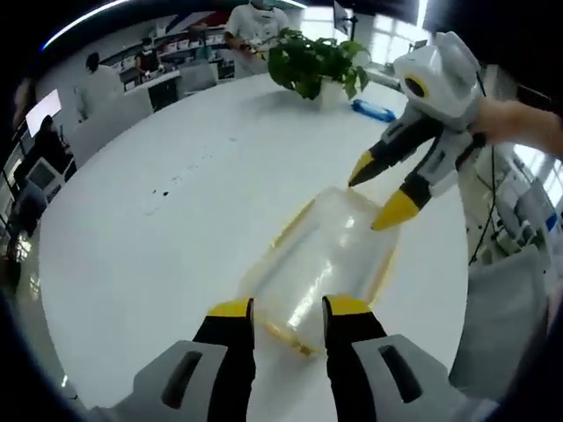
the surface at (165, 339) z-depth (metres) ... 0.154
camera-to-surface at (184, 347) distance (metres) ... 0.051
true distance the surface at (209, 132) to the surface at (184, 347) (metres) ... 0.511
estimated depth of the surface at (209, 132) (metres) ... 0.450
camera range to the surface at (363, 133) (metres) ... 0.489
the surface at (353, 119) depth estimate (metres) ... 0.551
